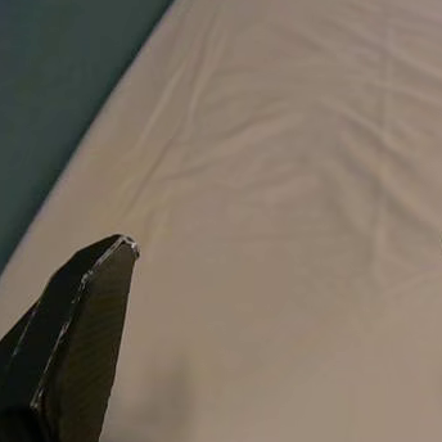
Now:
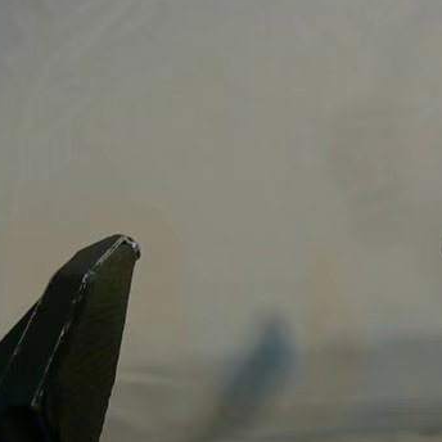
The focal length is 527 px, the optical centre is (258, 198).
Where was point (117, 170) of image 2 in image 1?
[412, 426]
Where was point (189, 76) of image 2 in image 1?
out of view
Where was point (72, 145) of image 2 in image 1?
[386, 399]
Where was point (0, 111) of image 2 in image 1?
[344, 359]
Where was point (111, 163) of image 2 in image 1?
[408, 420]
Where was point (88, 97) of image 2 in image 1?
[396, 365]
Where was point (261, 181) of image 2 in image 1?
out of view
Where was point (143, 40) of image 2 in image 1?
[431, 330]
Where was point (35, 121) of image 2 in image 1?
[365, 374]
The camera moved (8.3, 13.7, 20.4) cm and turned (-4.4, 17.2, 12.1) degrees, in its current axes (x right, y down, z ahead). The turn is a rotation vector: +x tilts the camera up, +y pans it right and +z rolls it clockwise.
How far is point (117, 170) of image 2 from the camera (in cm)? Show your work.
In image 1: (412, 426)
Lens distortion: small
Corrected for the turn = (412, 426) rotated by (4.4, -17.2, -12.1) degrees = (285, 351)
Parallax in y = 351 - 170 = 181 px
Pixels from centre = 351 - 198 = 153 px
Depth = (focal length · move down - pixels from centre · move ahead) / parallax = (527 · 13.7 - 153 · 20.4) / 181 = (7219.9 - 3121.2) / 181 = 4098.7 / 181 = 22.6 cm
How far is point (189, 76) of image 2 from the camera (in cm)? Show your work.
In image 1: out of view, so can't triangulate
Depth ≈ 25.1 cm
